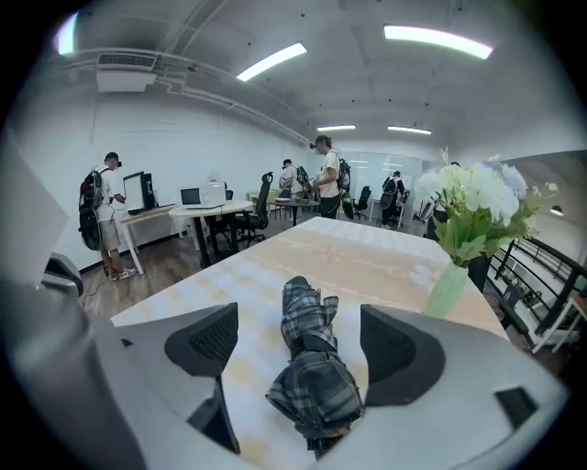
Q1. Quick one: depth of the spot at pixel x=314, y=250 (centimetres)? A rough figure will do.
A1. 50 centimetres

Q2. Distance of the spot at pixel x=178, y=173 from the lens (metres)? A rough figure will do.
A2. 2.41 metres

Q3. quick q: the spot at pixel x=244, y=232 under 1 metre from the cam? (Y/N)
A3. N

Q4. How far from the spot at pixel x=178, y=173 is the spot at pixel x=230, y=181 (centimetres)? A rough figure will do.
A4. 143 centimetres

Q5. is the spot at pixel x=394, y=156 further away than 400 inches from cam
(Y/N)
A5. N

